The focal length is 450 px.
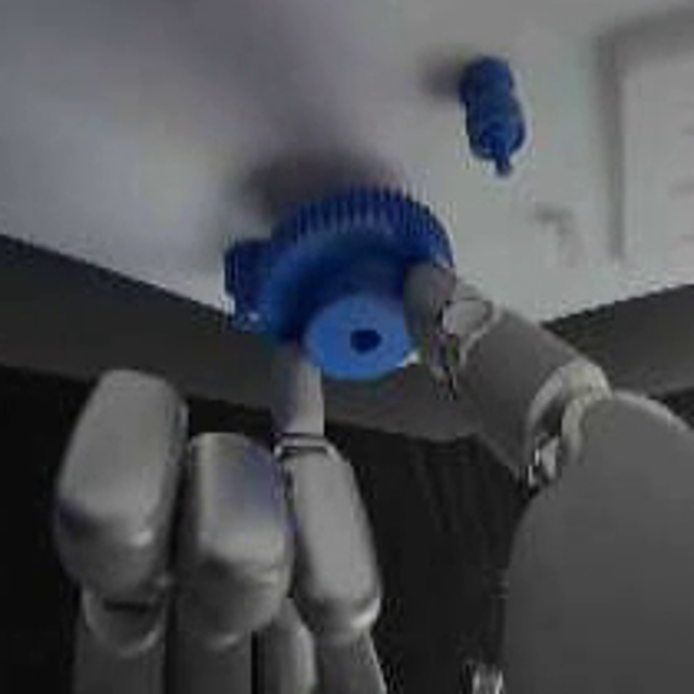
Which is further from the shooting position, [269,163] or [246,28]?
[269,163]

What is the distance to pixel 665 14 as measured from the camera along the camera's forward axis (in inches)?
3.01

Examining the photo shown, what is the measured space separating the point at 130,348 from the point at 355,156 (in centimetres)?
17.3

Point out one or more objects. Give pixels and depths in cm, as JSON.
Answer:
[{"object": "gear", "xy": [348, 282], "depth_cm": 12.4}, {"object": "small blue peg", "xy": [490, 107], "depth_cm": 9.3}]

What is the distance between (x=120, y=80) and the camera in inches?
3.54

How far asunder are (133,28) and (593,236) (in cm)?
16.4

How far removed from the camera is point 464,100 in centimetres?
10.0

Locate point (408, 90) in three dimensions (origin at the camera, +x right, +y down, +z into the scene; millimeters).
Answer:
(14, -50, 104)

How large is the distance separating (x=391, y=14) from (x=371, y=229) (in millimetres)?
47

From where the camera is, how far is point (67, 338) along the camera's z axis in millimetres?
212

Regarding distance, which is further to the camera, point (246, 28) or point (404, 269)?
point (404, 269)

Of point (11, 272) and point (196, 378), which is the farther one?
point (196, 378)

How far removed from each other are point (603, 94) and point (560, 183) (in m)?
0.04

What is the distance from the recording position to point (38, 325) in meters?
0.19

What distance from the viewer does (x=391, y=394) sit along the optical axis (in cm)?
42.8

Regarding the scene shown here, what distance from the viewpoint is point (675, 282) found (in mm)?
204

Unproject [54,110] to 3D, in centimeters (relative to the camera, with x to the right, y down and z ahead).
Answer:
(-6.8, -4.7, 9.1)

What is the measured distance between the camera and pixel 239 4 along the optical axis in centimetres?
8.0
